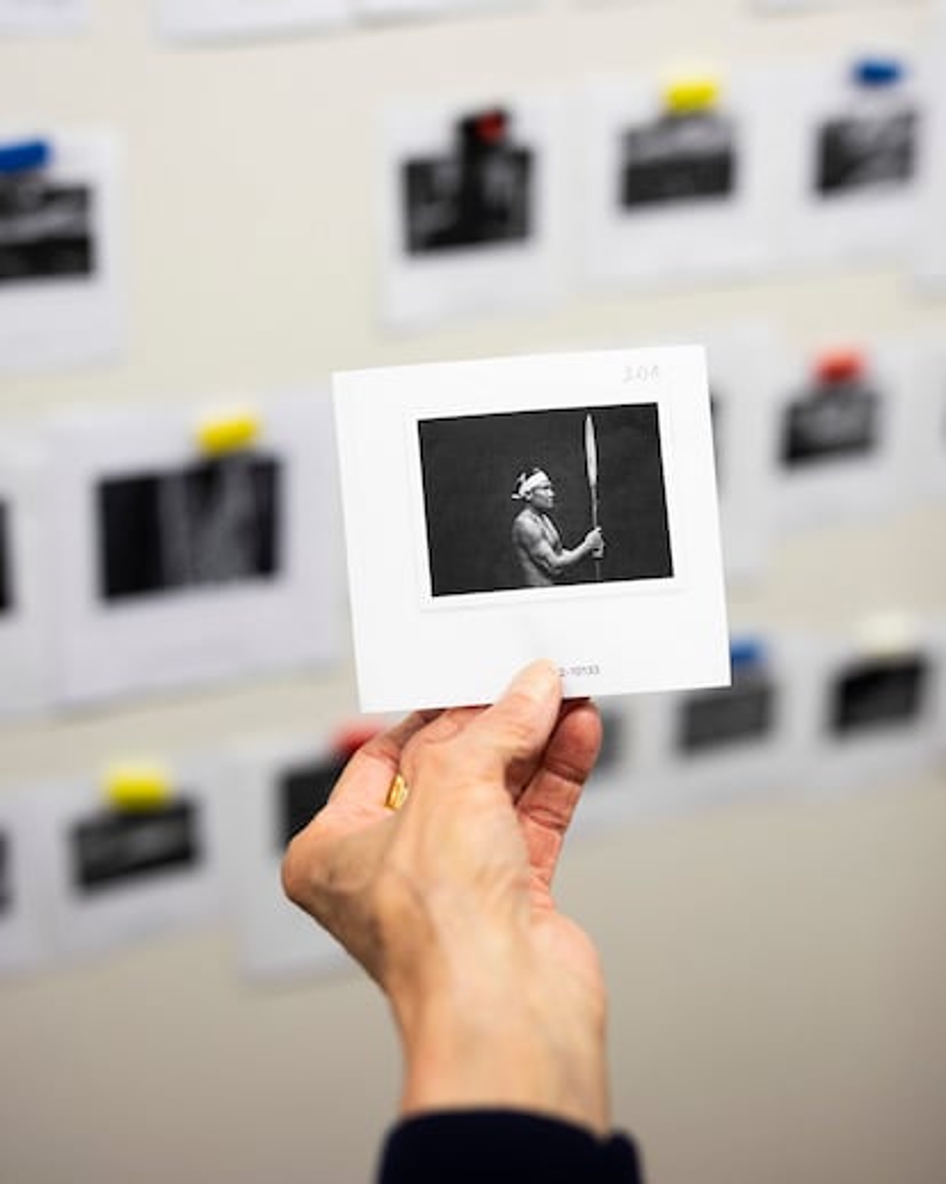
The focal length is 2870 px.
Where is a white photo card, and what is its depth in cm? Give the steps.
Location: (522, 538)
Edges: (348, 533), (714, 520)
Size in pixels = √((714 - 348)² + (533 - 520)²) = 366 px
Real size ≈ 10.3 cm
Distance from the camera = focal length · real size / size in pixels = 2870 · 10.3 / 366 = 80.8 cm
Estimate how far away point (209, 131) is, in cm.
98.0
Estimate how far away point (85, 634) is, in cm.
103.5
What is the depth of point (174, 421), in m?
1.016
